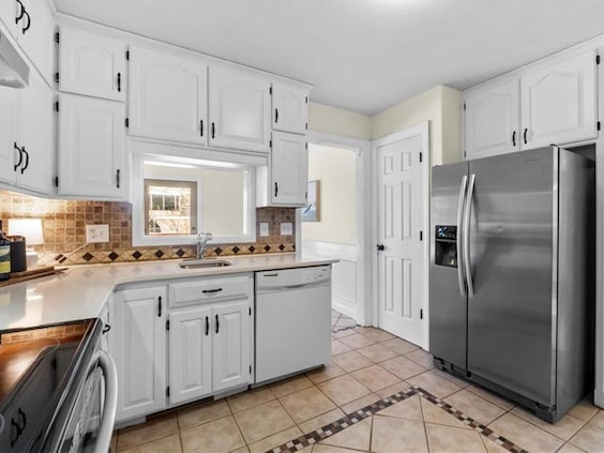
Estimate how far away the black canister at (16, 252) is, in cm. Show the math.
Endpoints: (16, 235), (20, 272)
True size ≈ 20.1 cm
Apparent size = √((20 - 16)² + (272 - 235)²) = 37 px
Focal length ≈ 320 px
Depth = focal length · true size / apparent size = 320 · 20.1 / 37 = 173.8 cm
